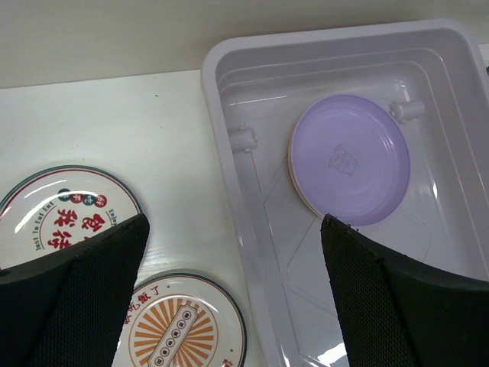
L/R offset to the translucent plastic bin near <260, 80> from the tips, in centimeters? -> right 3 cm
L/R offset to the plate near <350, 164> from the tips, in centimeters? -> right 17 cm
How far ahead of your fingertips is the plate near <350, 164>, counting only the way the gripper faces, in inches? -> 9 in
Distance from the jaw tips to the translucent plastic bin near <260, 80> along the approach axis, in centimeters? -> 30 cm
